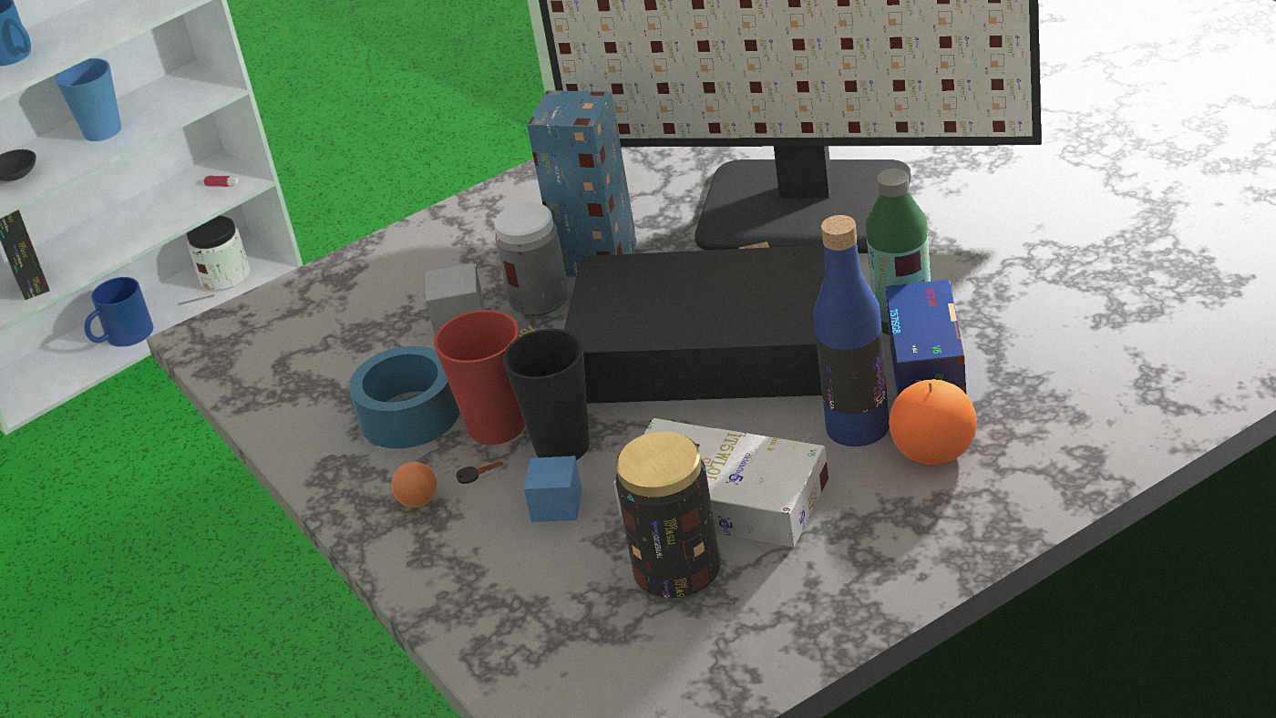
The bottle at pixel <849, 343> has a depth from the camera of 1.86 m.
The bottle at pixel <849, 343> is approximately 0.06 m in width.
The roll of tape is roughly 0.09 m across.
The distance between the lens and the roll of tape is 2.00 m.
